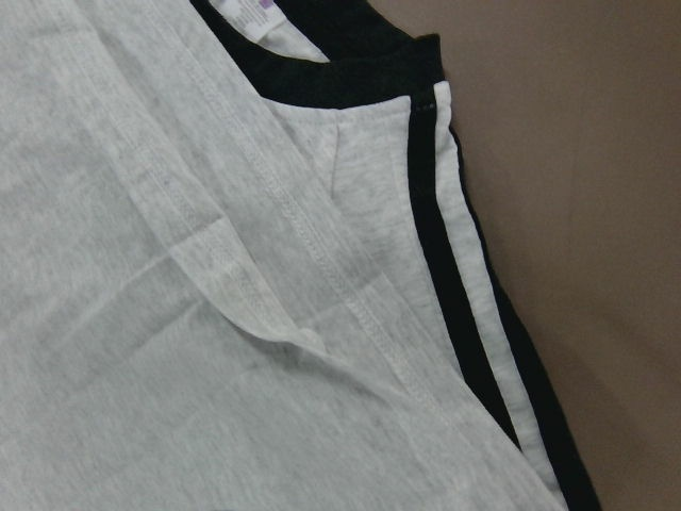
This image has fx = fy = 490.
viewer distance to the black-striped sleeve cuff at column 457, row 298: 0.20m
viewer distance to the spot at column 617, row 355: 0.19m
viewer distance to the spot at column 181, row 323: 0.22m
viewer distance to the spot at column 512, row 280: 0.20m
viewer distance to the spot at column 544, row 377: 0.19m
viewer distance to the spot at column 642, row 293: 0.19m
